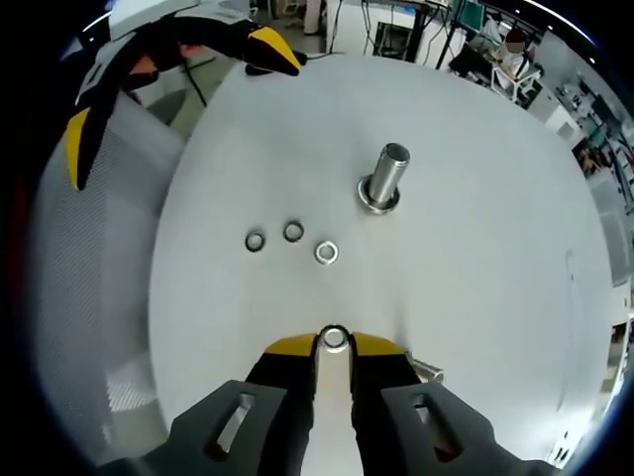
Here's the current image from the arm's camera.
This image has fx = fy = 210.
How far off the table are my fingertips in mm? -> 23 millimeters.
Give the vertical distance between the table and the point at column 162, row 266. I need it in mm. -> 0 millimeters.
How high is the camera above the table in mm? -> 162 millimeters.
